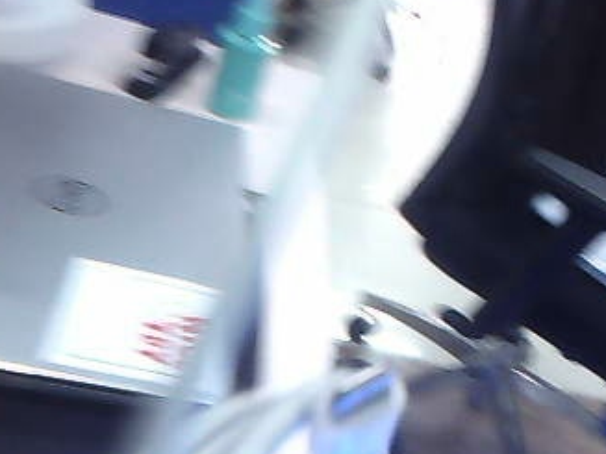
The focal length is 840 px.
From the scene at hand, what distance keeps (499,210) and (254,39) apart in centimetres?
63.3

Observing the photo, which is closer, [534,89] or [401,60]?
[534,89]

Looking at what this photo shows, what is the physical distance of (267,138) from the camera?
73.8 cm

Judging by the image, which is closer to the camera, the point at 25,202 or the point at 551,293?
the point at 25,202

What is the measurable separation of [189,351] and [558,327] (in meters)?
0.885

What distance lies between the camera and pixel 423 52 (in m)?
3.138

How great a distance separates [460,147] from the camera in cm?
123.2

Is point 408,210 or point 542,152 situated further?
point 408,210

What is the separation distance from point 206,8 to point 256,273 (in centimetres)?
186.2

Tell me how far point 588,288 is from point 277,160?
2.106ft

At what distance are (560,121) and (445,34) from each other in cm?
209.6

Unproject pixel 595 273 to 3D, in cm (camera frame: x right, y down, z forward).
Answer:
(40.8, 6.5, 116.5)

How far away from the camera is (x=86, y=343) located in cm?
44.9

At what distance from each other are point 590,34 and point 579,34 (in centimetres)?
2.4

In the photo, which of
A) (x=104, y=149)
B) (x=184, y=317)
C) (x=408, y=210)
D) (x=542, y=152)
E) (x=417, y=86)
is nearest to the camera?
(x=184, y=317)

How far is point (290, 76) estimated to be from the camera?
2.803ft

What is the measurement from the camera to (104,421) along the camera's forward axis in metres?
0.433

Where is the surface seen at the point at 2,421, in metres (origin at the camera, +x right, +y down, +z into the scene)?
(-0.148, 0.096, 0.415)

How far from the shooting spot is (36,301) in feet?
1.524

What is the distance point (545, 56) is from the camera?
1201mm

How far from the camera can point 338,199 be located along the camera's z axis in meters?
2.145

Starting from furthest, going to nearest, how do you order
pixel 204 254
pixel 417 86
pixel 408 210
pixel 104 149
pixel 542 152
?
1. pixel 417 86
2. pixel 408 210
3. pixel 542 152
4. pixel 104 149
5. pixel 204 254

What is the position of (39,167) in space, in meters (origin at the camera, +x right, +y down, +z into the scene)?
(-0.175, -0.039, 0.567)
